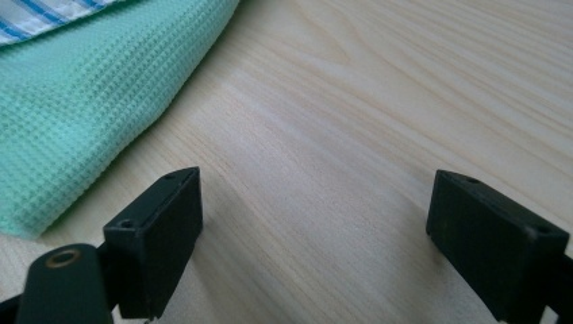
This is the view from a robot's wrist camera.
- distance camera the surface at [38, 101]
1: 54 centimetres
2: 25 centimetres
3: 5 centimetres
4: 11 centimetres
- 4
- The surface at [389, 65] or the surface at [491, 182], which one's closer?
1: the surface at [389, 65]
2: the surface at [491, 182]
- 2
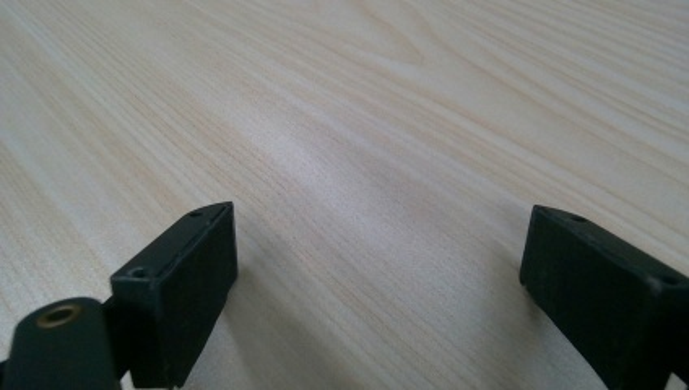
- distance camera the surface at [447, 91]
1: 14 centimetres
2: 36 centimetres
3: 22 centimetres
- 1
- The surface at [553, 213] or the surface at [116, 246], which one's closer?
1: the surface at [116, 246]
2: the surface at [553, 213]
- 2
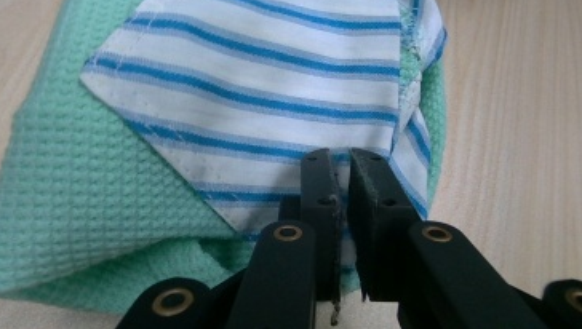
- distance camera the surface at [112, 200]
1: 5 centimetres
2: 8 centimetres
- 2
